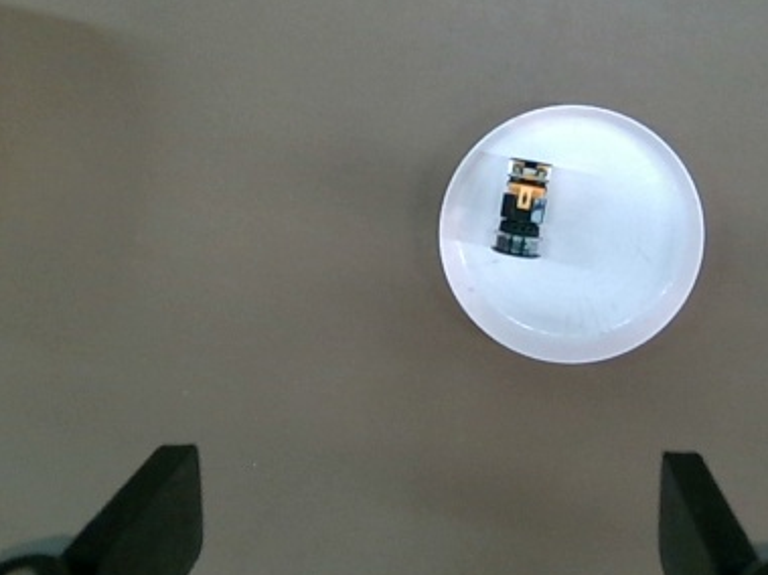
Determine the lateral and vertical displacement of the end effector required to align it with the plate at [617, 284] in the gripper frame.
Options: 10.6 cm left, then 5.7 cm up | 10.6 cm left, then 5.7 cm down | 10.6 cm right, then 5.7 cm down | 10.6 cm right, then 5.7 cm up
10.6 cm right, then 5.7 cm down
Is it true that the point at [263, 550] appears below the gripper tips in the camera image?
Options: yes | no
yes
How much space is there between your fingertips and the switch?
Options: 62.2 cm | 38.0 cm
38.0 cm
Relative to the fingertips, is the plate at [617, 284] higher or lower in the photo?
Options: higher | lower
higher
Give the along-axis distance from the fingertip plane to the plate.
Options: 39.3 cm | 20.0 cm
39.3 cm
